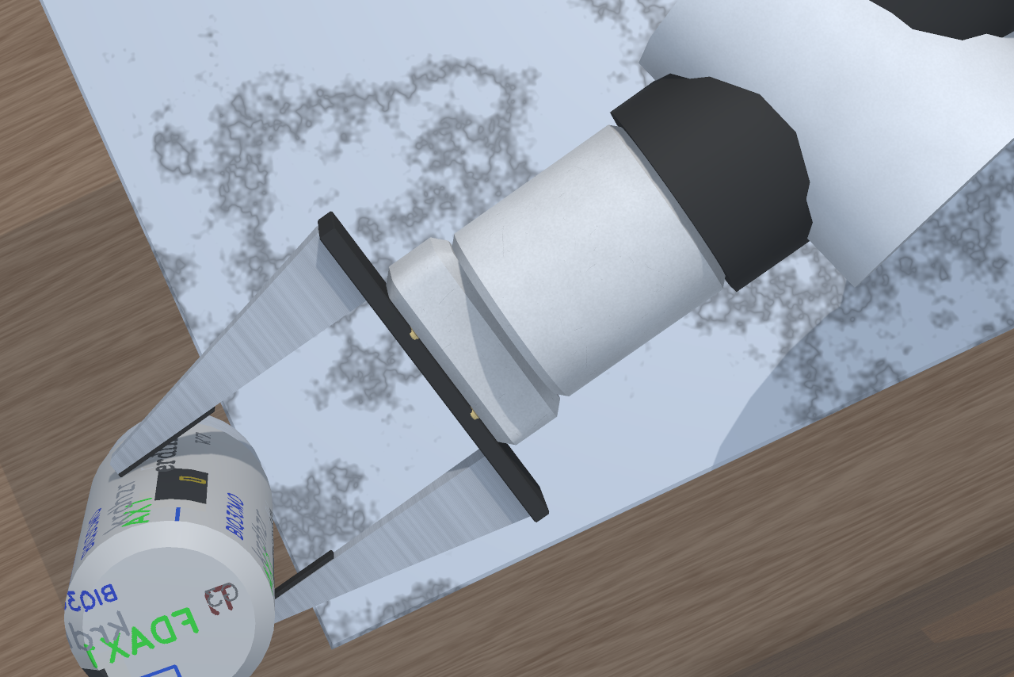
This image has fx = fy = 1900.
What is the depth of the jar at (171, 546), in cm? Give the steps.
True span: about 6.1 cm
Endpoints: (78, 546), (272, 546)
Span in pixels = 272 - 78 = 194 px
Depth = focal length * true span / span in pixels = 1900 * 6.1 / 194 = 59.7 cm
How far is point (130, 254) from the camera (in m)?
1.63
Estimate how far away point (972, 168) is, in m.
0.56
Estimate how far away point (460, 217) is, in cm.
99.9
